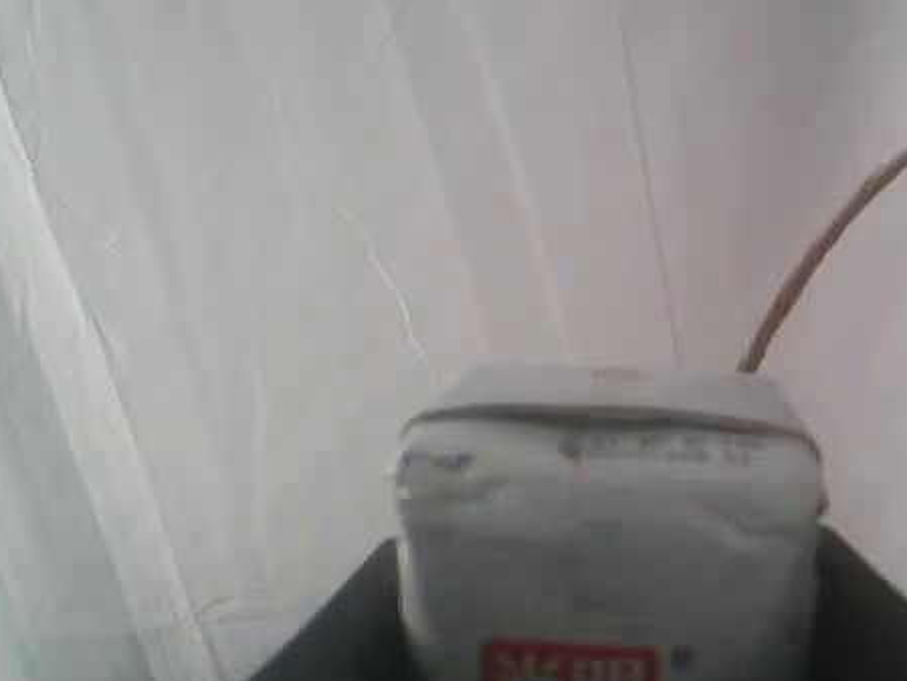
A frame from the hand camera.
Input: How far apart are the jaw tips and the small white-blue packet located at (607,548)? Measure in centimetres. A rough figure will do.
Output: 3 cm.
